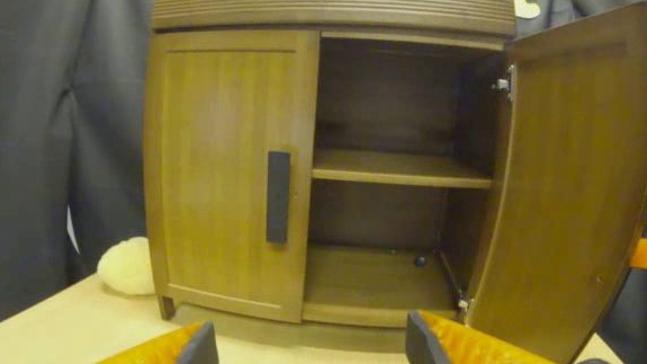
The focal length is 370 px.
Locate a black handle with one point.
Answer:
[277,196]

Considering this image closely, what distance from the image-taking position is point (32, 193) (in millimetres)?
914

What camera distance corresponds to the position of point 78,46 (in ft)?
3.40

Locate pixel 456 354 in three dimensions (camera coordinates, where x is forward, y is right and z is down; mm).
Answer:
(110, 48, 72)

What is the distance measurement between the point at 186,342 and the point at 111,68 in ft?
4.25

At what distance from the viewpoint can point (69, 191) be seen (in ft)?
3.81

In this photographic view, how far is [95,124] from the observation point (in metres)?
1.12

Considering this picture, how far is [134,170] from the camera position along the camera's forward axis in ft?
3.78

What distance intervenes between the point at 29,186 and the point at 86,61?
571mm

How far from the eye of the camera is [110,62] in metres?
1.07

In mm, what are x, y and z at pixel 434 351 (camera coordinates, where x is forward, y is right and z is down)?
(115, 41, 72)

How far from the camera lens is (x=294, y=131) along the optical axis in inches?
16.07

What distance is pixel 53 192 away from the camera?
1.01 metres

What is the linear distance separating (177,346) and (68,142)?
1.31 metres
